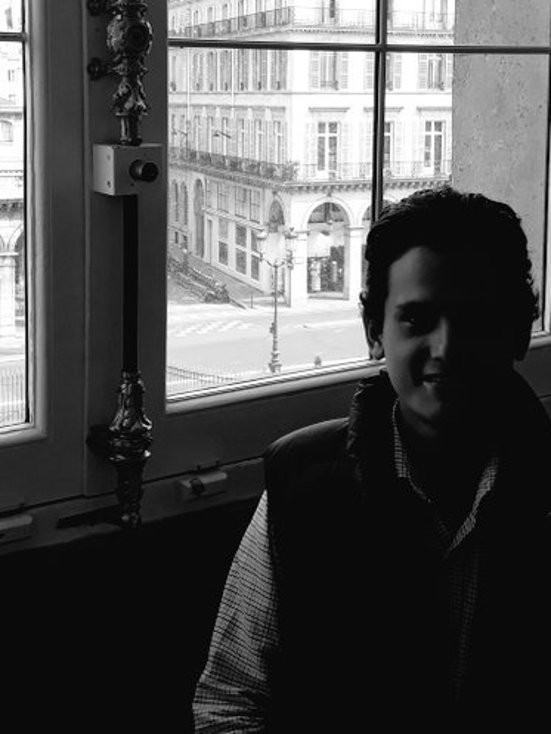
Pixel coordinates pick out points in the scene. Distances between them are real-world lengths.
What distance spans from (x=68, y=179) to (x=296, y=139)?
1.35 ft

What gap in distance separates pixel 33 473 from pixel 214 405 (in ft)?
0.93

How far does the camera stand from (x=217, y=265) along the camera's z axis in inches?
66.7

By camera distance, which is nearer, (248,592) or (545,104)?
(248,592)

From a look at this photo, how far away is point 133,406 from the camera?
153 cm

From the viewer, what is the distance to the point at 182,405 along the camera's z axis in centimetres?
165

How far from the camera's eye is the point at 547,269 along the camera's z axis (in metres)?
2.12

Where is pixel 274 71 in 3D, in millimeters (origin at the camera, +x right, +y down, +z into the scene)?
(-2, -426, 1684)

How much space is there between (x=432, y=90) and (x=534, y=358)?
513 mm

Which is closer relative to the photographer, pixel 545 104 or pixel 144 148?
pixel 144 148

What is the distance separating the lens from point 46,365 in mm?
1518

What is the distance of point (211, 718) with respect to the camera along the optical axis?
129 centimetres

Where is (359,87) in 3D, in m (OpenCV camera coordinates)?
(0.13, -0.43, 1.80)

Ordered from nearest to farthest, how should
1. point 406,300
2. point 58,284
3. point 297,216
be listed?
point 406,300 < point 58,284 < point 297,216

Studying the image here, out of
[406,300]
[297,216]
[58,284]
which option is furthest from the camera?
[297,216]

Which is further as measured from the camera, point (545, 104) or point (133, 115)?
point (545, 104)

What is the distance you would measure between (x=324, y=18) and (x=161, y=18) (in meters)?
0.31

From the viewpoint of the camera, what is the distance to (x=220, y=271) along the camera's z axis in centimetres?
170

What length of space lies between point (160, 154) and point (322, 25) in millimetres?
396

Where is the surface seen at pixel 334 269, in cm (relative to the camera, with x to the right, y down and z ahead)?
(9, -15, 185)

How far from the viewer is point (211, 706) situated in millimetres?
1293

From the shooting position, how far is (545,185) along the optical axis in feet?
6.83

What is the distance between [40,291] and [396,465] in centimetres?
51
